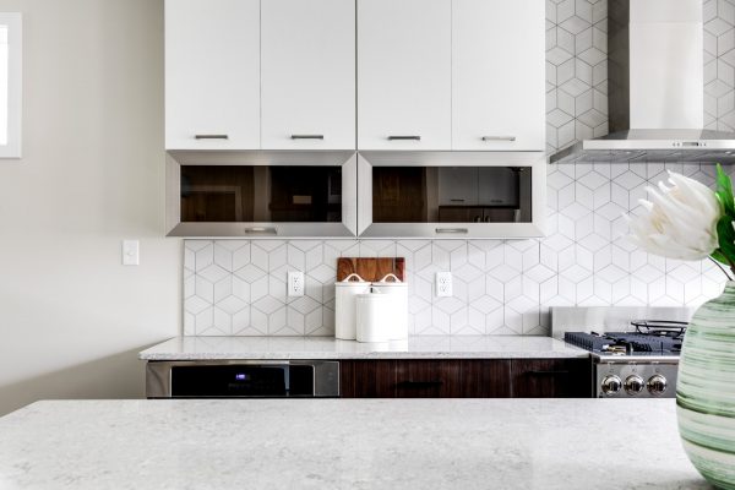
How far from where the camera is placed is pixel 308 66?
2.59m

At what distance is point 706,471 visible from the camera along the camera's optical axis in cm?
80

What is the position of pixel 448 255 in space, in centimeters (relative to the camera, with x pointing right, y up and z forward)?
(40, -5, 299)

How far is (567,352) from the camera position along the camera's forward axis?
2.42 metres

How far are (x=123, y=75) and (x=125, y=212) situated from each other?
66 cm

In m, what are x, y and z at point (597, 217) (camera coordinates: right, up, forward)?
(1.13, 0.14, 3.00)

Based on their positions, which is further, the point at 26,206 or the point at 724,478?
the point at 26,206

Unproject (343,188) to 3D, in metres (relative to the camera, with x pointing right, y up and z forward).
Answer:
(-0.10, 0.24, 2.62)

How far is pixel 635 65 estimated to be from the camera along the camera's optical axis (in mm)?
2754

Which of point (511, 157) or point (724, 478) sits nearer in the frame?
point (724, 478)

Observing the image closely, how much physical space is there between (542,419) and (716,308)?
486mm

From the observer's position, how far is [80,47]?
2945 mm

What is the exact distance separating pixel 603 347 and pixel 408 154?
3.64 feet

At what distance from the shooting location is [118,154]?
116 inches

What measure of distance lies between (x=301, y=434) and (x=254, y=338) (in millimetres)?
1841

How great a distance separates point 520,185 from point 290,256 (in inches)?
44.4

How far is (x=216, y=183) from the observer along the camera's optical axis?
8.66 ft

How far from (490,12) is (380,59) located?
0.51 metres

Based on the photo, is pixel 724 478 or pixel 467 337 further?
pixel 467 337

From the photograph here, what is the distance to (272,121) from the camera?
2.58 metres

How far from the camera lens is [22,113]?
2947mm
